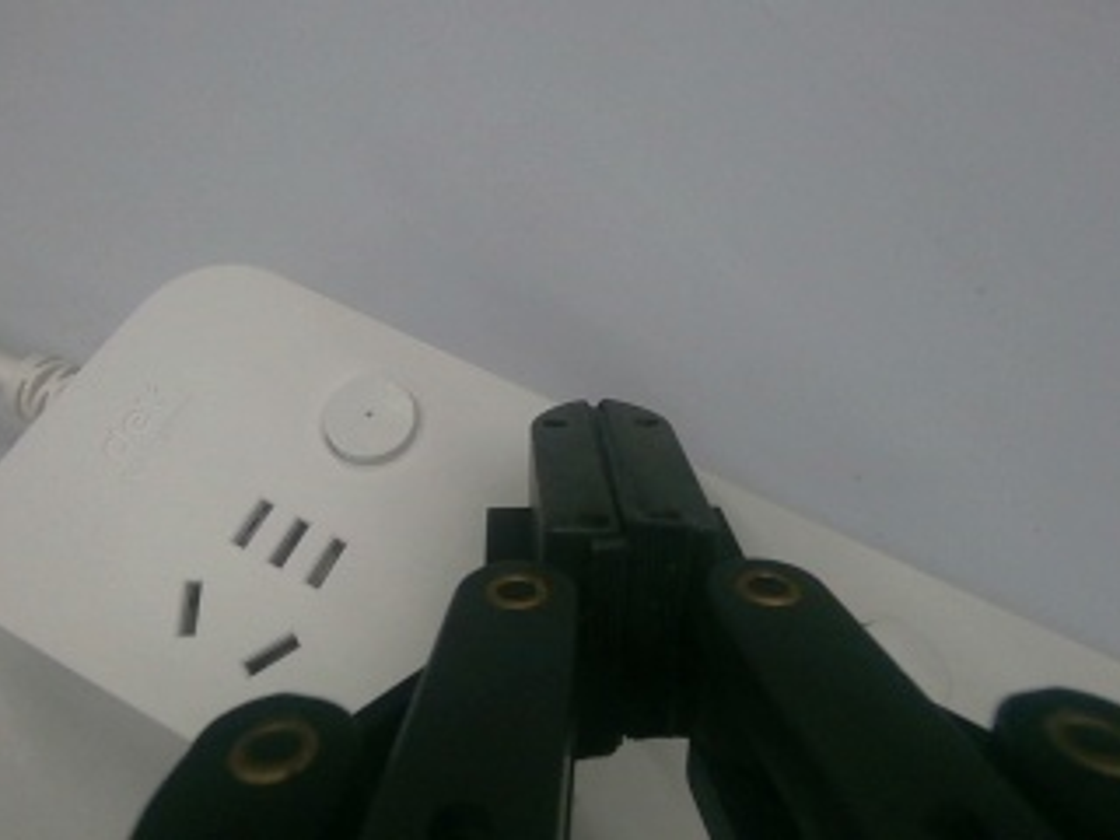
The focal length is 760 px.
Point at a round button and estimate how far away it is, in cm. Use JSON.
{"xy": [369, 421], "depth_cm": 11.7}
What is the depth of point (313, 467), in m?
0.114
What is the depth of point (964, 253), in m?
0.176
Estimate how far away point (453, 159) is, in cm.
18.4
